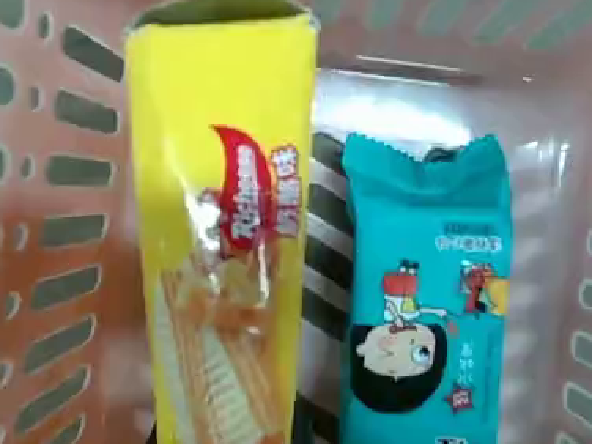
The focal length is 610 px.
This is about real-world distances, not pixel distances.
Straight-line distance, the spot at (92, 247) to the spot at (24, 416): fifty-three millimetres.
The teal packet at (429, 339) and the spot at (235, 129) are one hundred five millimetres apart.
As the crow flies, the spot at (282, 202) to the spot at (262, 77) is twenty-one millimetres.
The spot at (24, 416) sits deeper in the scene than the spot at (282, 202), by fifty-seven millimetres.
The teal packet at (429, 339) appears at a camera distance of one hundred seventy-nine millimetres.
